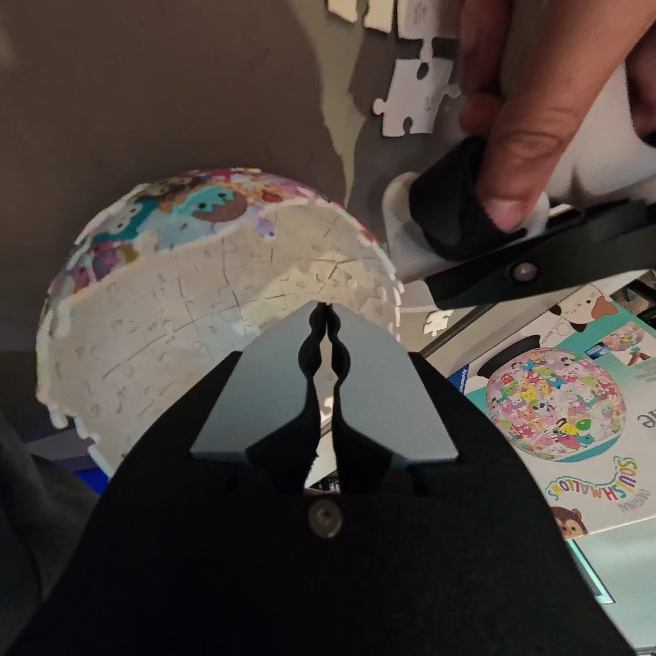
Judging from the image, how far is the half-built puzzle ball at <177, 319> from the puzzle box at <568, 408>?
36.6 cm

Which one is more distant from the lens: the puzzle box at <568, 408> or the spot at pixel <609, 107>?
The puzzle box at <568, 408>

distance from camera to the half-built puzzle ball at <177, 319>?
10.6 cm

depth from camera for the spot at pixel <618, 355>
26.7 cm

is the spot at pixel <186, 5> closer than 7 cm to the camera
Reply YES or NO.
NO

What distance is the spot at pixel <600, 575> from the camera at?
428.4 cm

